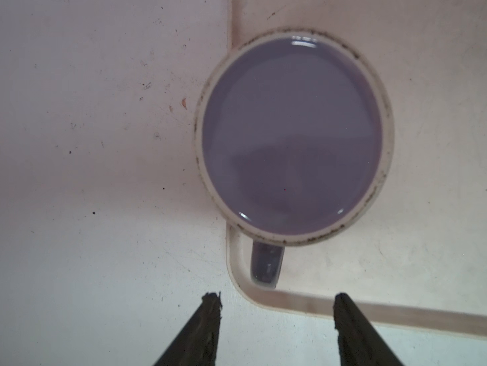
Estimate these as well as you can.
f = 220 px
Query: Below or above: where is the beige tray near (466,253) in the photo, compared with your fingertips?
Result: above
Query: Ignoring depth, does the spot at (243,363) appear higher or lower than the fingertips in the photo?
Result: lower
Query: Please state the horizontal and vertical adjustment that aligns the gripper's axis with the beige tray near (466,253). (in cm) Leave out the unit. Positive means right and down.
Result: +13.1, +2.2
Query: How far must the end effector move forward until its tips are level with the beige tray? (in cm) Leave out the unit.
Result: 5.2
